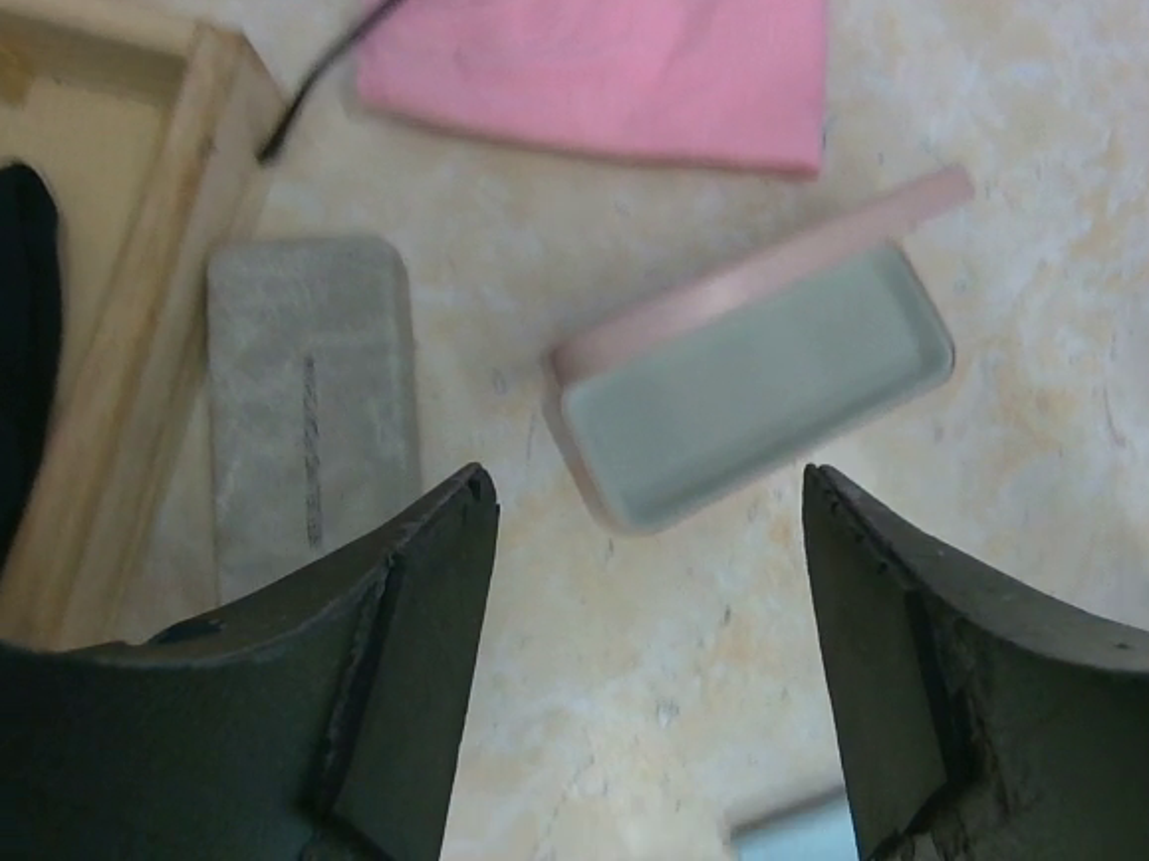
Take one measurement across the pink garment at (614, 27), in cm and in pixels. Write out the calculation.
Physical size ≈ 18.4 cm
Opposite edges: (395, 12), (826, 42)
Apparent size = √((826 − 395)² + (42 − 12)²) = 432 px
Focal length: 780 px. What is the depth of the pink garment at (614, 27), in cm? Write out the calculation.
Distance = focal length × physical size ÷ apparent size = 780 × 18.4 ÷ 432 = 33.2 cm
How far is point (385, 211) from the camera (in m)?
0.321
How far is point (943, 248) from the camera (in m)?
0.351
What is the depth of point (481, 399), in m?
0.312
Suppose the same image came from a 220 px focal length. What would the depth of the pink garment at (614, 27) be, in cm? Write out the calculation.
Distance = focal length × physical size ÷ apparent size = 220 × 18.4 ÷ 432 = 9.4 cm
